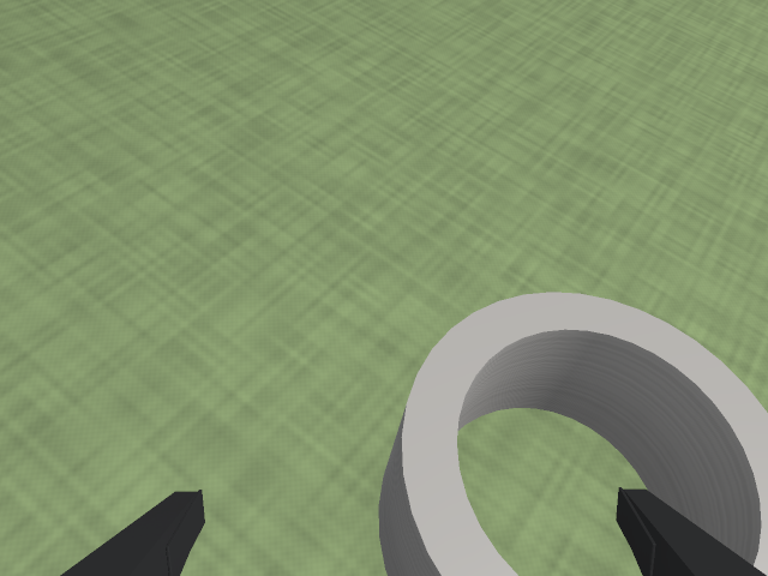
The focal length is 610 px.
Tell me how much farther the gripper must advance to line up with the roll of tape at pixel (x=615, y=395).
Approximately 0.054 m.
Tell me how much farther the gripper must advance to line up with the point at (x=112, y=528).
Approximately 0.022 m.
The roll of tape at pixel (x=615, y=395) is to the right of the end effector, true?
Yep.
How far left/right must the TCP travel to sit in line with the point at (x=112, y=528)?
Left 0.081 m.
